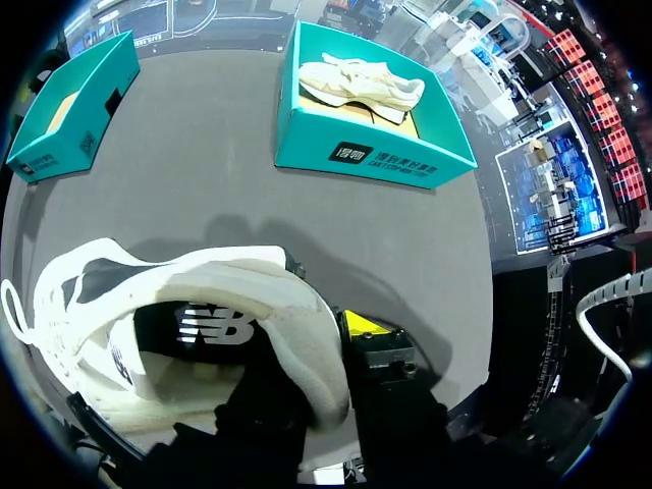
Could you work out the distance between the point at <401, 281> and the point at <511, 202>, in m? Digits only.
3.442

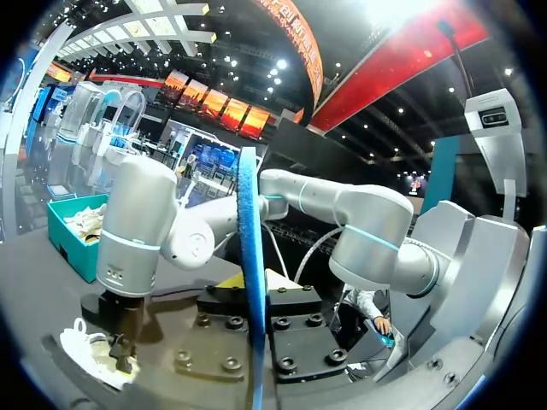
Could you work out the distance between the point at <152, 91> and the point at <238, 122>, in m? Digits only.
3.590

